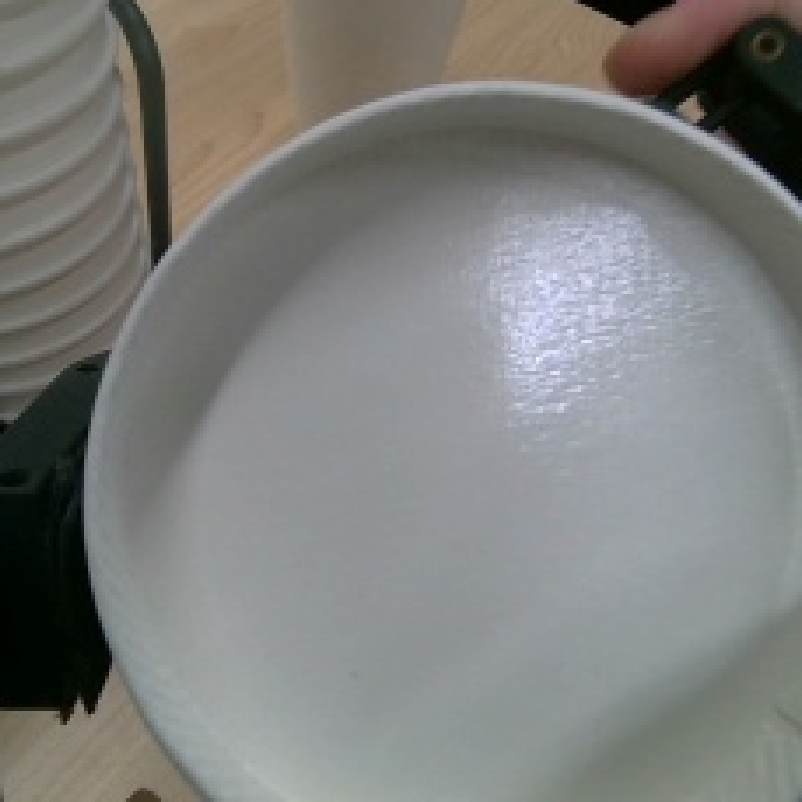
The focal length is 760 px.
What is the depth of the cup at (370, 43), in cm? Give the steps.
True size ≈ 6.5 cm
Opposite edges: (288, 43), (450, 43)
Apparent size = 450 − 288 = 162 px
Distance from the camera = focal length × true size / apparent size = 760 × 6.5 / 162 = 30.5 cm
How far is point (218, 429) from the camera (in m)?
0.079
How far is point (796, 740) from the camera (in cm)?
6.4
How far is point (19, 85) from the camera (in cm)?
15.3
